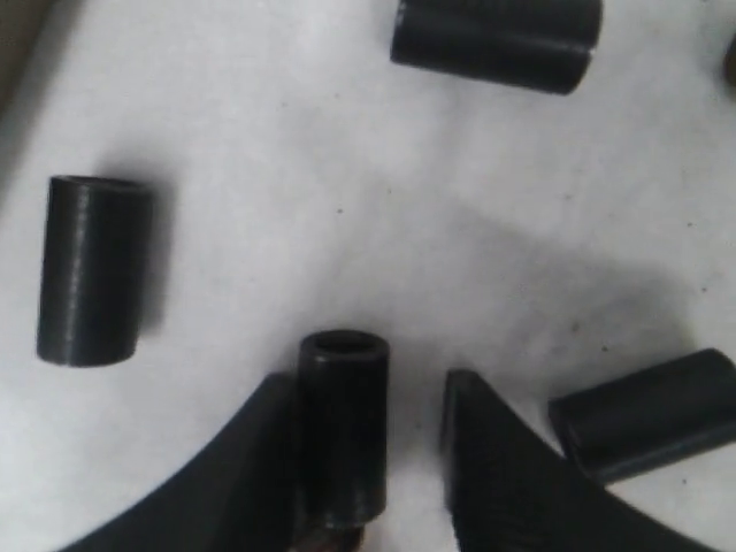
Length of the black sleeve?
3.7 cm
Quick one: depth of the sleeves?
10.0 cm
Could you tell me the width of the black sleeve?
1.6 cm
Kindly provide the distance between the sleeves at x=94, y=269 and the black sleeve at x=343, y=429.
5.2 cm
